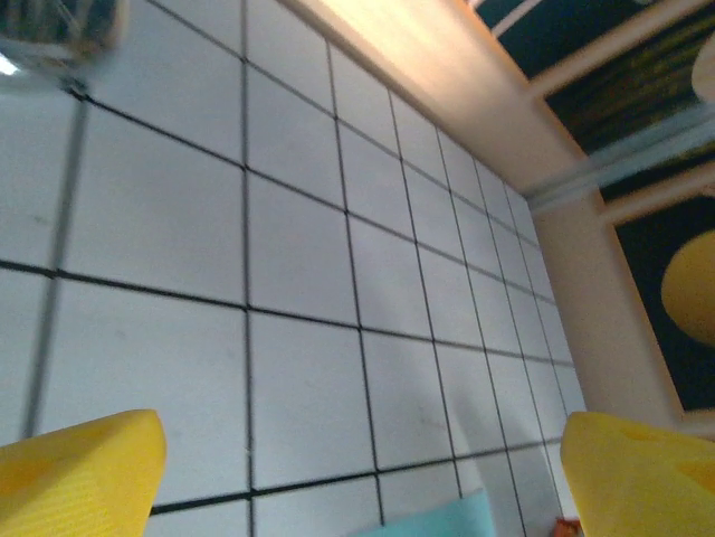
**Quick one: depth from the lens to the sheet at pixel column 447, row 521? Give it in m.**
0.332 meters.

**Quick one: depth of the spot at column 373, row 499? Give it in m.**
0.285 meters.

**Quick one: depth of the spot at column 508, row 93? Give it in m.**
0.599 meters.

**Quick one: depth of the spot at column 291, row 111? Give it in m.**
0.361 meters.

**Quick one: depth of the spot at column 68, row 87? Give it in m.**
0.225 meters.

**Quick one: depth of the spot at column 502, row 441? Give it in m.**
0.435 meters.

